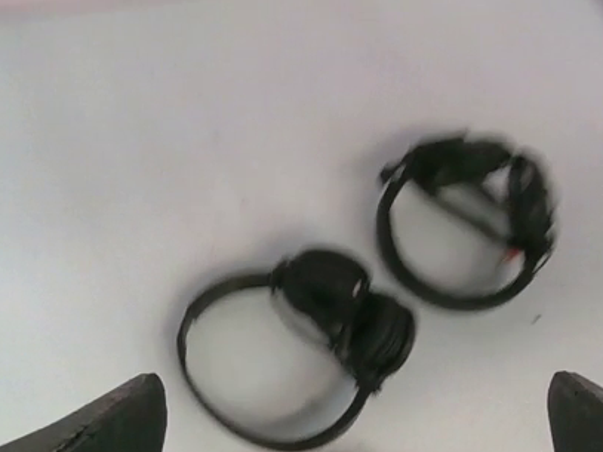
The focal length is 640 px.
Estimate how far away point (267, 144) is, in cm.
60.5
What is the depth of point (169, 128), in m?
0.58
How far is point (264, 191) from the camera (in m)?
0.58
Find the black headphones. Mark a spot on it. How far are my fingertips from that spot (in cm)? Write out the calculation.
Where the fingertips would meet: pixel (358, 385), depth ≈ 14.9 cm
Black headphones: pixel (449, 160), depth ≈ 58.4 cm
Forward = object depth − fingertip depth = 58.4 − 14.9 = 43.5 cm
Right of the fingertips ≈ 7.6 cm
Down from the fingertips ≈ -15.4 cm
Straight-line distance = √(forward² + right² + down²) = √(43.5² + 7.6² + (-15.4)²) = 46.8 cm
